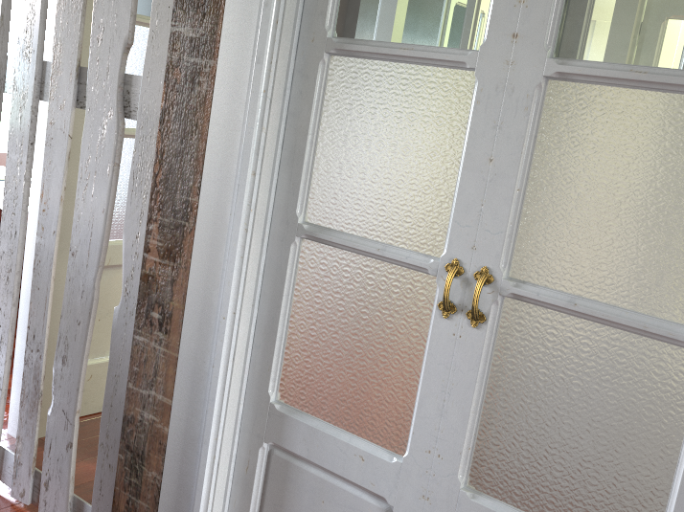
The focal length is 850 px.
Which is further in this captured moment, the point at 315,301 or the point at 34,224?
the point at 34,224

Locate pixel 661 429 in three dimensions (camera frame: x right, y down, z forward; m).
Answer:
(0.54, 0.29, 1.48)

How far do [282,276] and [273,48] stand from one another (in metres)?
0.51

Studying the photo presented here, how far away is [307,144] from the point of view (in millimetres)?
1888

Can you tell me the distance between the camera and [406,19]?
174 cm

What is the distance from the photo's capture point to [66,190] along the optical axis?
9.79ft

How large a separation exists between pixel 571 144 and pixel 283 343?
0.80 m

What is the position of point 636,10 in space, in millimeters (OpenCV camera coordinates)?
(499, -419, 1472)

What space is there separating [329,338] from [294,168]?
39cm

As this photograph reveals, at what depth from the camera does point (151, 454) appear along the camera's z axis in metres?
2.18

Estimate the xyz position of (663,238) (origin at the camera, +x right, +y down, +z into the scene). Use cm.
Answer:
(54, -3, 147)

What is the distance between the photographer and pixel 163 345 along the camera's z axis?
2.14m

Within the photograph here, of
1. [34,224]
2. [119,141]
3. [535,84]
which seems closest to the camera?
[535,84]

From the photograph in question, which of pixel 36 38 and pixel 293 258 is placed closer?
pixel 293 258

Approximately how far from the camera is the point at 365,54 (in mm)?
1793

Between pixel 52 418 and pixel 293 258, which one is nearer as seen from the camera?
pixel 293 258

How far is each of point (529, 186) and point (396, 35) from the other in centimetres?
43

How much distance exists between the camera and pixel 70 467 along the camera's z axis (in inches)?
97.3

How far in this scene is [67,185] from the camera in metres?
2.98

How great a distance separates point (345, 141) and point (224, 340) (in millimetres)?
544

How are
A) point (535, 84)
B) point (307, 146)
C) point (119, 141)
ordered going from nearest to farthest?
1. point (535, 84)
2. point (307, 146)
3. point (119, 141)

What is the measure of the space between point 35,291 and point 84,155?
0.47 meters

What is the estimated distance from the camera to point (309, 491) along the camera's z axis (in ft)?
6.39
